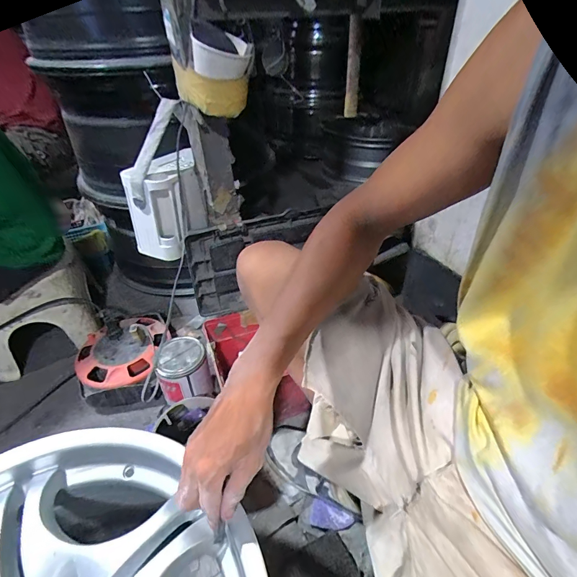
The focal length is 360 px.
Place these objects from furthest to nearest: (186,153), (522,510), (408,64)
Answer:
(408,64), (186,153), (522,510)

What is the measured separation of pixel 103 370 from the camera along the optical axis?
728 millimetres

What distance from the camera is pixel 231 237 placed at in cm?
66.2

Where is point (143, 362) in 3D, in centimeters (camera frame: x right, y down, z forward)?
(-30.5, 15.6, 74.7)

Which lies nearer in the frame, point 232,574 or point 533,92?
point 533,92

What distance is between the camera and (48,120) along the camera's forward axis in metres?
1.08

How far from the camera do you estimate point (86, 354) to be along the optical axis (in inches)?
29.92

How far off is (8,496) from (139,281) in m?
0.64

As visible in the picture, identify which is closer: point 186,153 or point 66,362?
point 186,153

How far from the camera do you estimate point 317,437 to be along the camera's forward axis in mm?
496

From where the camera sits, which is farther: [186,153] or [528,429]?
[186,153]

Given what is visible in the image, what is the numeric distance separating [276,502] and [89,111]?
31.93 inches

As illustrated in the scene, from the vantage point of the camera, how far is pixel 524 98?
21.1 centimetres

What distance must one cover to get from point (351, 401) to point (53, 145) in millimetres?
1305

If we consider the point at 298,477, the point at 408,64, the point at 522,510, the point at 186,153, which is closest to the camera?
the point at 522,510

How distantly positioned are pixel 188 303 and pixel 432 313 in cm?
66.3

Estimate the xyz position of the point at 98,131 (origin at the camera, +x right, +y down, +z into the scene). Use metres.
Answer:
(-0.408, -0.336, 0.765)

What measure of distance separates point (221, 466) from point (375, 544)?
0.626 ft

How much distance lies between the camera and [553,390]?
237mm

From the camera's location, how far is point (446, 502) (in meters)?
0.28

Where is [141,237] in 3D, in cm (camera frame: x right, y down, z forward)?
(-26.5, -9.2, 64.1)

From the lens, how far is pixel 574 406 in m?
0.22

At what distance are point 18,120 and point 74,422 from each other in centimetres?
94.6
